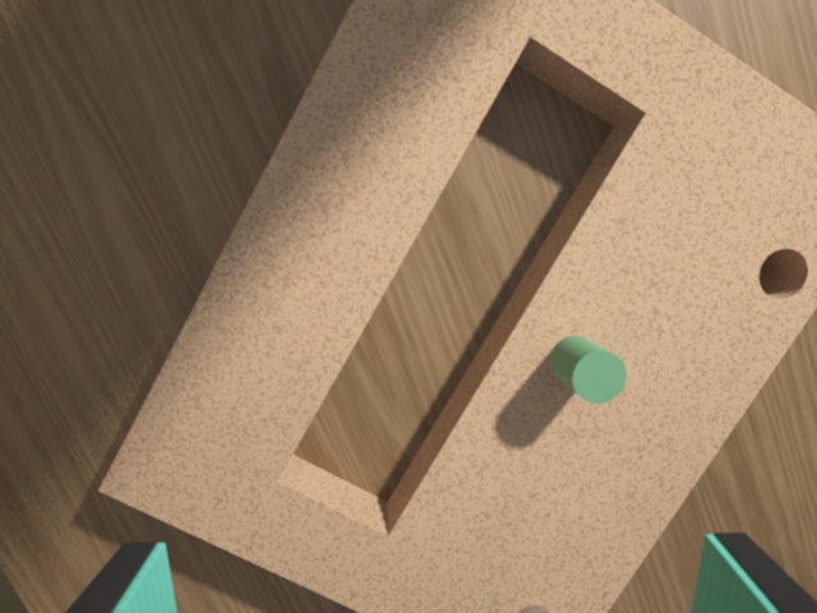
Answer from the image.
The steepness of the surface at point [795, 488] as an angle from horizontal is 0°.
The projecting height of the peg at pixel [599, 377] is 20 mm.
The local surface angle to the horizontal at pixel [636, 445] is 0°.
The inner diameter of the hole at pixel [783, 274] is 17 mm.
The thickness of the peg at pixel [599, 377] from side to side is 16 mm.
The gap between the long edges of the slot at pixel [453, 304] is 42 mm.
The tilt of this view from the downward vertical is 10°.
